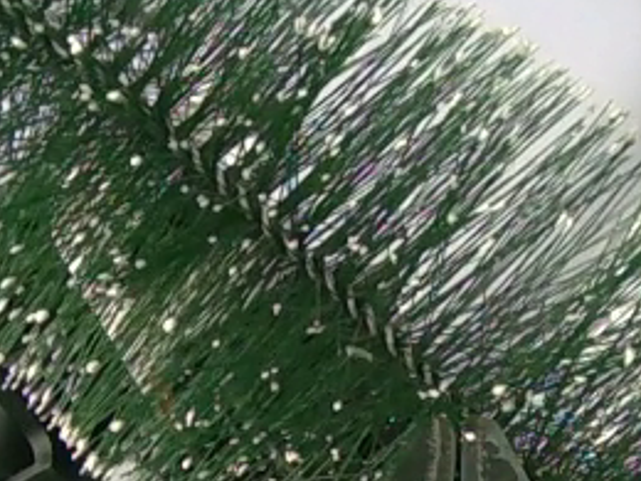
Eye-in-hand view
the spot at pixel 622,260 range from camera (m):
0.144
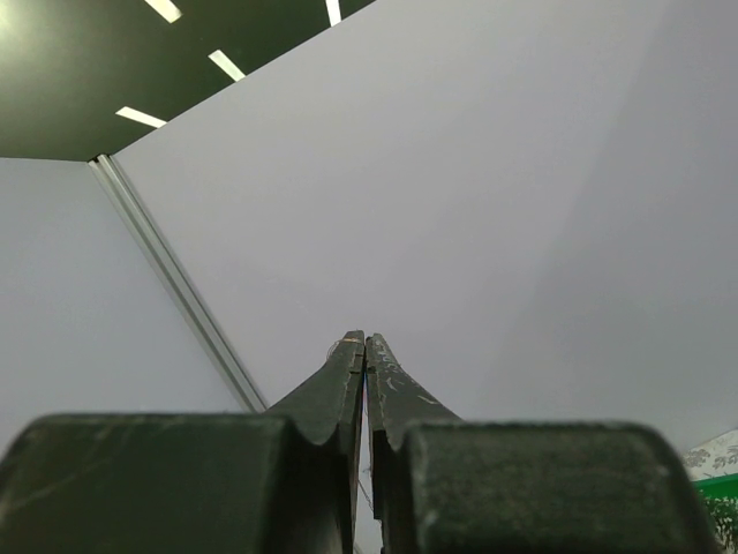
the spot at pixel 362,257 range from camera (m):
0.743
